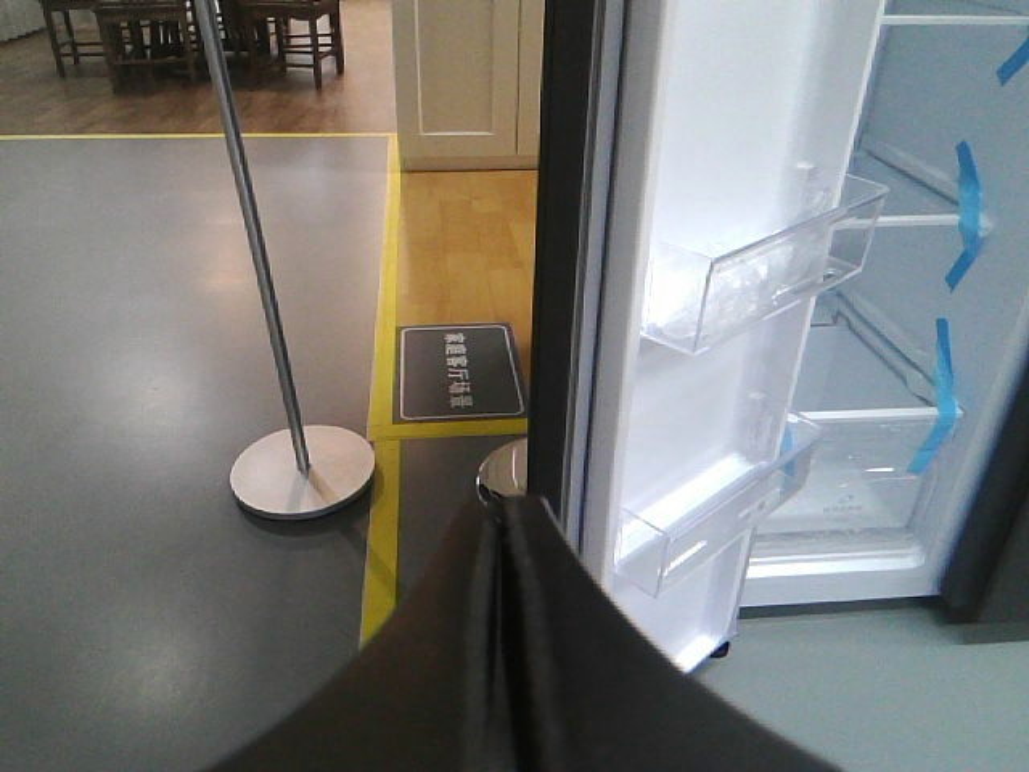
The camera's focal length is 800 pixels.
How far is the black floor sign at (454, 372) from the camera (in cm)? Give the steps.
Actual span ~ 30.0 cm
Opposite edges: (398, 374), (520, 370)
Span in the image = sqrt((520 - 398)**2 + (374 - 370)**2) = 122 px
Distance = focal length * actual span / span in the image = 800 * 30.0 / 122 = 196.7 cm
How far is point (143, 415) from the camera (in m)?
1.82
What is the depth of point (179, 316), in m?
2.24
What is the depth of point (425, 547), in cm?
144.1
